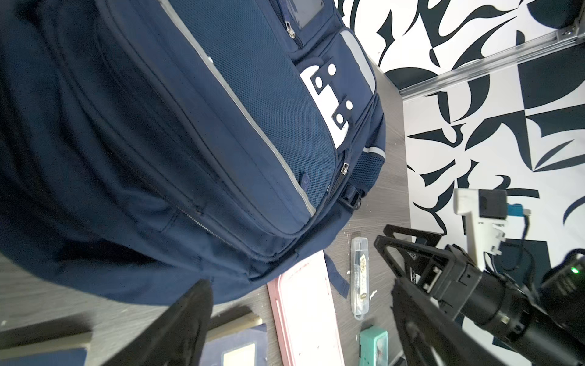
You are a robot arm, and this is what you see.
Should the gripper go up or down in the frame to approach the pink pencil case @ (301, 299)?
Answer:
Down.
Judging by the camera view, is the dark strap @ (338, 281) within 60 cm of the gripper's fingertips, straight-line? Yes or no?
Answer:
Yes.
